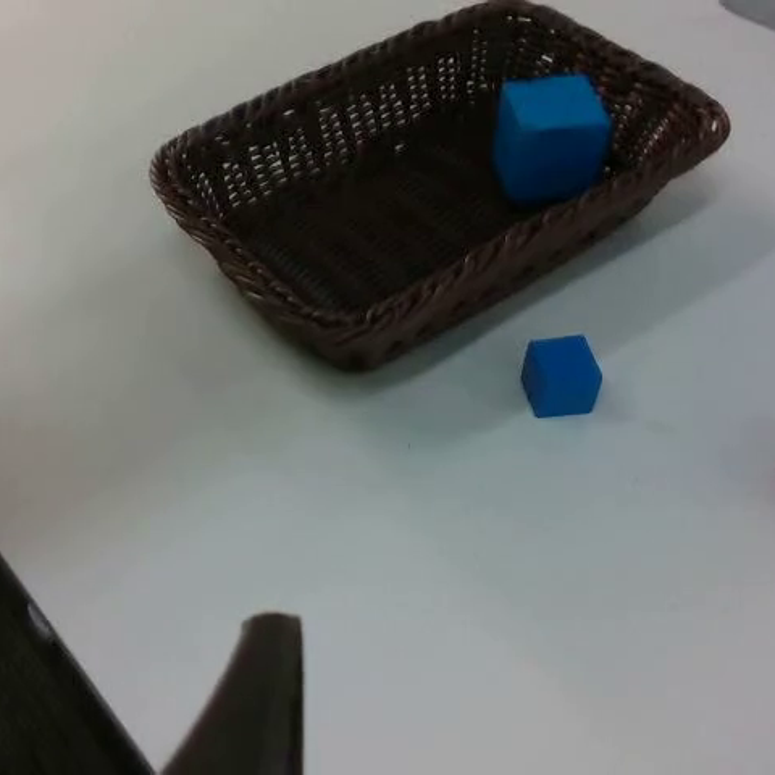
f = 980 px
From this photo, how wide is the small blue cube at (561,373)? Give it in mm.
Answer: About 40 millimeters.
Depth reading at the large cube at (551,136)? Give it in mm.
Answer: About 564 millimeters.
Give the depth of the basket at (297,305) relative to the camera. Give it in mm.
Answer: About 486 millimeters.
